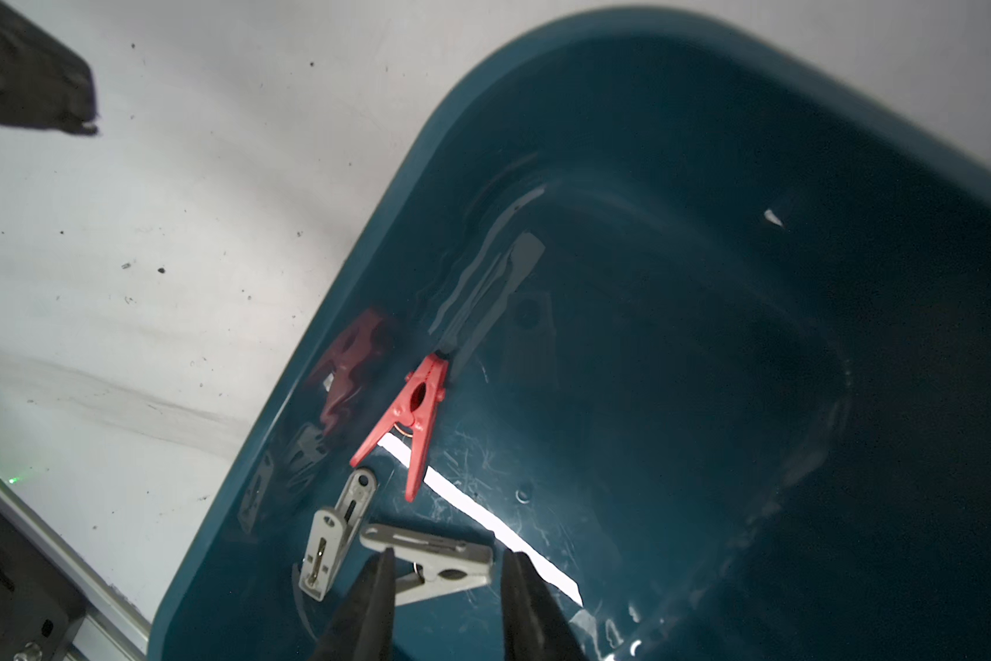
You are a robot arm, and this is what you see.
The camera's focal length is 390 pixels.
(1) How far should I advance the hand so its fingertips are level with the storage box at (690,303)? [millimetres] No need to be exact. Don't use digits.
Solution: Sixty-eight millimetres.
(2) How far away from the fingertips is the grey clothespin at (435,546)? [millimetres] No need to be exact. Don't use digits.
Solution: Seventy millimetres.
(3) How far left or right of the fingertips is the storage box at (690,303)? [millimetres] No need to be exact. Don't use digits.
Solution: Right eighty-two millimetres.
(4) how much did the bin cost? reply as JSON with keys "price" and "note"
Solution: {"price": null, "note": "can't tell the price from a photo"}
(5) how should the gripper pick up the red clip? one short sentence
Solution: Close gently across its body near the spring, without squeezing the two handles together.
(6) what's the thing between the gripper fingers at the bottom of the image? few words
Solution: a grey clothespin
